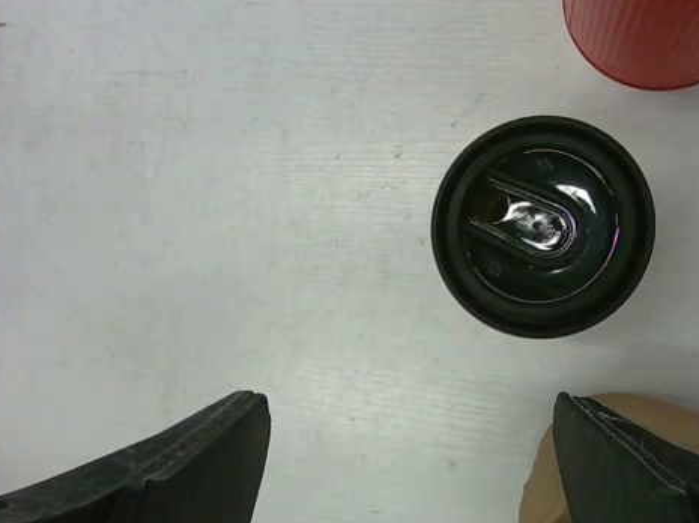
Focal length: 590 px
1. Which direction, left or right as seen in the image, should the red cup at pixel 686,5 be nudged to get it closer to the takeout coffee at pixel 543,226?
left
2. Leave the leftmost of the two items and take the other. Which one gets taken, the red cup at pixel 686,5 or the takeout coffee at pixel 543,226?
the red cup
3. If this photo were flipped upside down, would the takeout coffee at pixel 543,226 appear below the red cup at pixel 686,5?
no
4. If you read the image row by row starting at the bottom edge, which of the takeout coffee at pixel 543,226 or the red cup at pixel 686,5 comes up first?
the takeout coffee
